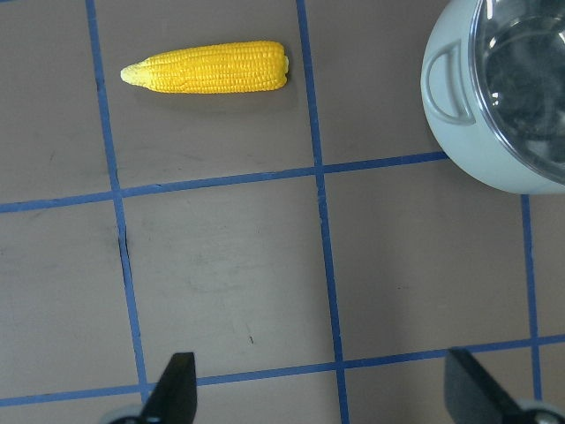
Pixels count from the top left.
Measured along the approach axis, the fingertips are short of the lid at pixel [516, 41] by 292 mm.
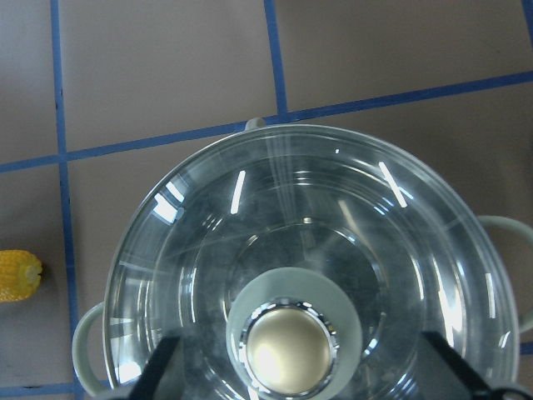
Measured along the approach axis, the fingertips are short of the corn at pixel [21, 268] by 215 mm.
